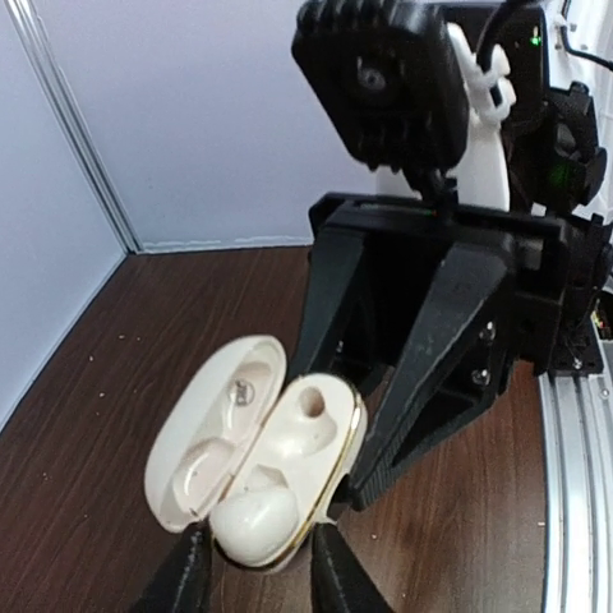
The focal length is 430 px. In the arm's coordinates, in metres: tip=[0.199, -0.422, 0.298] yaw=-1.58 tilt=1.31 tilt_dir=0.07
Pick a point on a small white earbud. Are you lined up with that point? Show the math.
Small white earbud: at (252, 522)
Where the gripper would land if lowered straight down: (260, 542)
Gap right in the picture: about 0.003 m
Gap up in the picture: about -0.002 m
Picture right, in the arm's axes = (cos(yaw), sin(yaw)) = (cos(-1.58), sin(-1.58)) = (-0.009, -1.000)
Picture up, in the arm's axes = (-sin(yaw), cos(yaw)) = (1.000, -0.009)
Move = gap right * picture right + gap up * picture up = 0.003 * (-0.009, -1.000) + (-0.002) * (1.000, -0.009) = (-0.002, -0.003) m
New position = tip + move = (0.199, -0.422) + (-0.002, -0.003) = (0.197, -0.425) m
Length of the move = sqrt((-0.002)^2 + (-0.003)^2) = 0.004 m
Lined up (within 0.02 m)? 0.004 < 0.02, so yes
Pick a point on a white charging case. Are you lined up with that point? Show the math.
White charging case: at (252, 459)
Where the gripper would land if lowered straight down: (260, 542)
Gap right in the picture: about 0.001 m
Gap up in the picture: about 0.017 m
Picture right, in the arm's axes = (cos(yaw), sin(yaw)) = (cos(-1.58), sin(-1.58)) = (-0.009, -1.000)
Picture up, in the arm's axes = (-sin(yaw), cos(yaw)) = (1.000, -0.009)
Move = gap right * picture right + gap up * picture up = 0.001 * (-0.009, -1.000) + 0.017 * (1.000, -0.009) = (0.017, -0.001) m
New position = tip + move = (0.199, -0.422) + (0.017, -0.001) = (0.216, -0.423) m
Length of the move = sqrt(0.017^2 + (-0.001)^2) = 0.017 m
Lined up (within 0.02 m)? 0.017 < 0.02, so yes
